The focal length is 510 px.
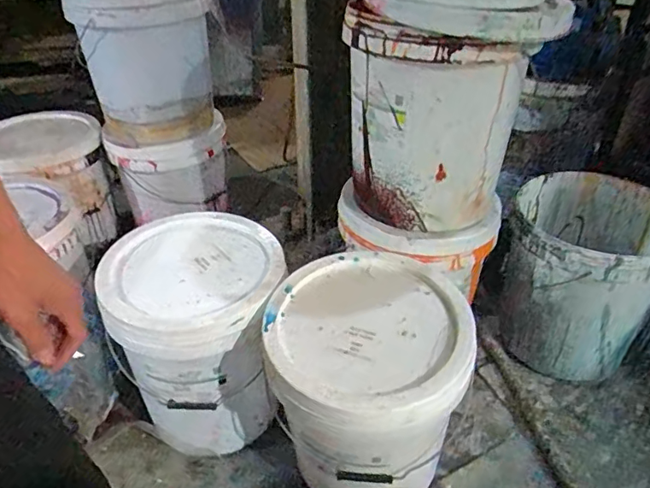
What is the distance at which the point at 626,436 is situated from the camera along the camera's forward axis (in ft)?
3.266

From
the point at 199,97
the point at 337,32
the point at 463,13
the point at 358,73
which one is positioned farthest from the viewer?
the point at 199,97

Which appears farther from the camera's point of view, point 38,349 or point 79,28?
point 79,28

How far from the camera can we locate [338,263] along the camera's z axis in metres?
0.855

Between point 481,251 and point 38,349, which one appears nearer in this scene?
point 38,349

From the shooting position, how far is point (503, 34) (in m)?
0.667

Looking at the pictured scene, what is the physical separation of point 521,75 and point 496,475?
69.6 cm

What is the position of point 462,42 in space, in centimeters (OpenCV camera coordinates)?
(18.5, -27.2, 68.3)

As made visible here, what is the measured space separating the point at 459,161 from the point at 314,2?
0.546 meters

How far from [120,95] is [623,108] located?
4.038 feet

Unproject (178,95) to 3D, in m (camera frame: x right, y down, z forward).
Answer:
(-0.356, -0.360, 1.232)

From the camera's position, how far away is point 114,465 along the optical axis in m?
0.963

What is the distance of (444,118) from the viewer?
778mm

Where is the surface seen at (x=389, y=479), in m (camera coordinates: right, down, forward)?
(0.094, 0.348, 0.753)

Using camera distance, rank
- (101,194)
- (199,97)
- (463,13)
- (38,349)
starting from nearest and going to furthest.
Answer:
1. (38,349)
2. (463,13)
3. (199,97)
4. (101,194)

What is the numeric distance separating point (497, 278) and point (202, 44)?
34.41 inches

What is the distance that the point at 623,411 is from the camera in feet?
3.409

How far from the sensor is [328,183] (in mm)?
1229

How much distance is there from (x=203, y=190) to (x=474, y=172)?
82.4cm

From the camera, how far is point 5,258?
1.442 feet

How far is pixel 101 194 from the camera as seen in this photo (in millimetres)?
1402

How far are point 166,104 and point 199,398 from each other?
727mm

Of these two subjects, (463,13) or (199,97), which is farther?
(199,97)
